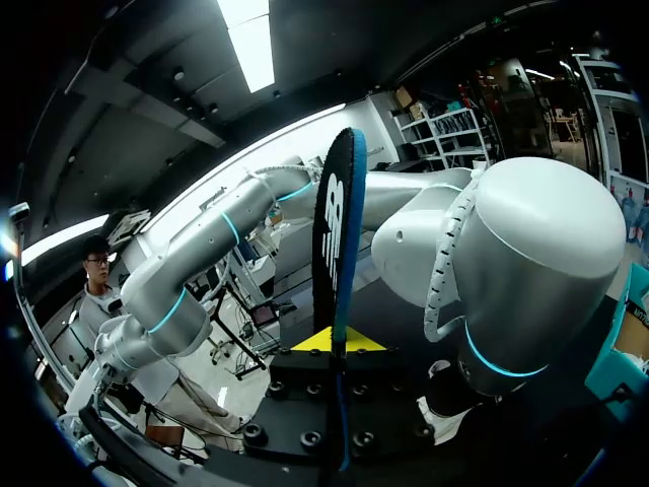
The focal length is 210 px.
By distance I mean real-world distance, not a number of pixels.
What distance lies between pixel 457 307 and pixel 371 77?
17.565 ft

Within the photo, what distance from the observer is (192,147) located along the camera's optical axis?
11.894ft

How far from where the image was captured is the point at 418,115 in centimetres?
365.2

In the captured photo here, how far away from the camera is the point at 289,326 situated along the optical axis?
92.1cm

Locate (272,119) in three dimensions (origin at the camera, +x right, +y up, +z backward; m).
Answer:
(-1.496, 2.889, -3.911)

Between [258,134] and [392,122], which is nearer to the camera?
[258,134]

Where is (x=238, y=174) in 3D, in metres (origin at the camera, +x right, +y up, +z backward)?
(-2.230, 1.672, -4.119)

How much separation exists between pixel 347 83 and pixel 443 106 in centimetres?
251.3

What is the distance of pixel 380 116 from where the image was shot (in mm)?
4282

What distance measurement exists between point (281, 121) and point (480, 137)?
12.913 feet

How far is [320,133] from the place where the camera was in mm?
4256

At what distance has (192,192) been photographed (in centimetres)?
395.8

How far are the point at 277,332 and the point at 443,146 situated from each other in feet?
14.18

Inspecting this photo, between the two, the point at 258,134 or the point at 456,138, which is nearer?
the point at 456,138

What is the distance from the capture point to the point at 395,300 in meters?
0.76

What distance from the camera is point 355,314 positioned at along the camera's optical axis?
2.625ft

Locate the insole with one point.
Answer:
(335,224)

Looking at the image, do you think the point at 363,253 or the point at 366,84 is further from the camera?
the point at 366,84
